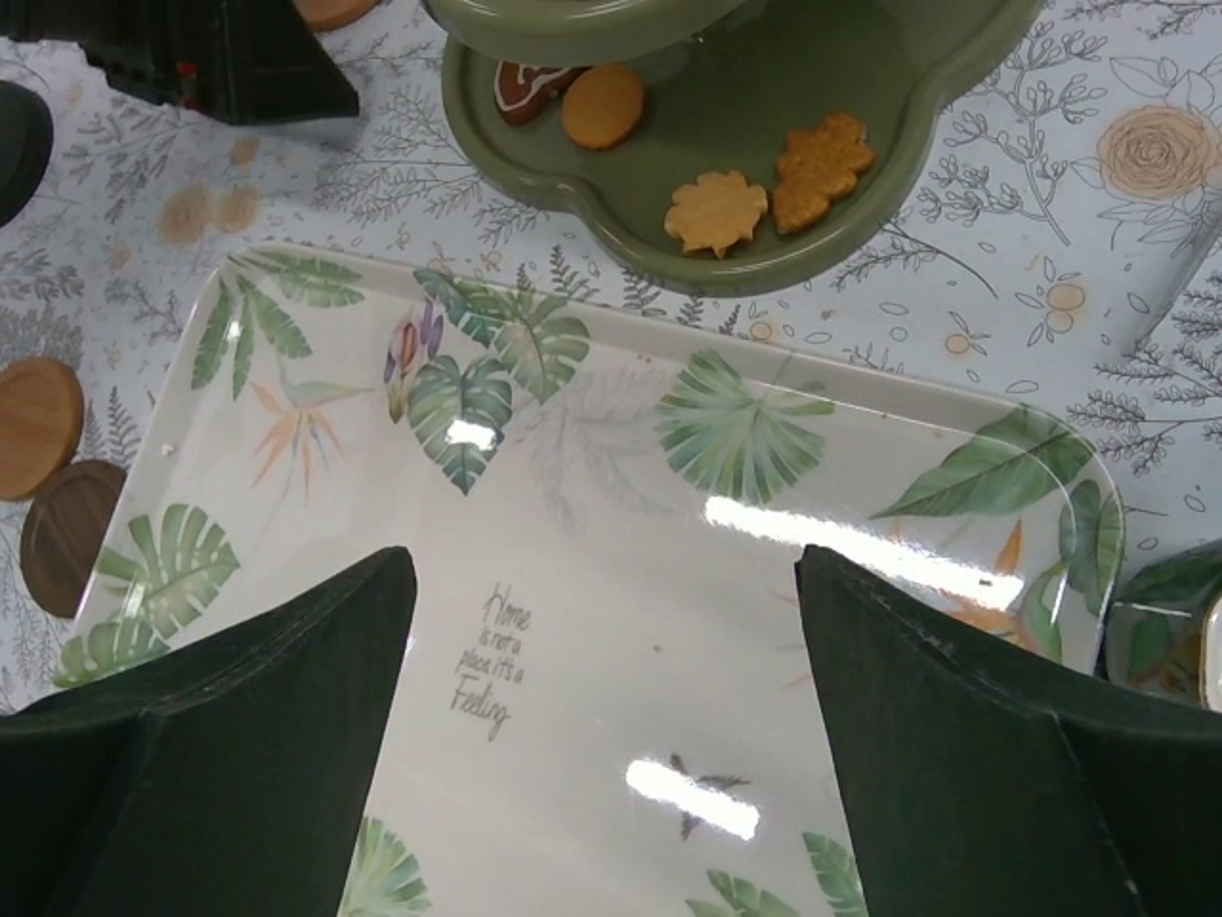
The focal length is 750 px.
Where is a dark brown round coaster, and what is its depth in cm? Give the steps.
Position in the image: (73, 505)
Opposite edges: (37, 603), (89, 461)
Span in pixels = sqrt((89 - 37)**2 + (603 - 461)**2) = 151 px
Physical span ~ 8.5 cm
Distance = focal length * physical span / span in pixels = 750 * 8.5 / 151 = 42.2 cm
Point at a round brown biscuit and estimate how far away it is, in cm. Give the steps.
Position in the image: (604, 104)
Opposite edges: (571, 138), (635, 75)
Span in pixels = sqrt((635 - 571)**2 + (138 - 75)**2) = 90 px
Physical span ~ 4.2 cm
Distance = focal length * physical span / span in pixels = 750 * 4.2 / 90 = 35.0 cm
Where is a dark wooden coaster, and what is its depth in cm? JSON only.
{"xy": [41, 390], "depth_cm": 45.1}
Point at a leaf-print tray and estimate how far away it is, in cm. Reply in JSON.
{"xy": [604, 482], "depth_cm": 32.6}
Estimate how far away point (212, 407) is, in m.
0.41
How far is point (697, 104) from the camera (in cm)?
34.5
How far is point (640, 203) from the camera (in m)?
0.34
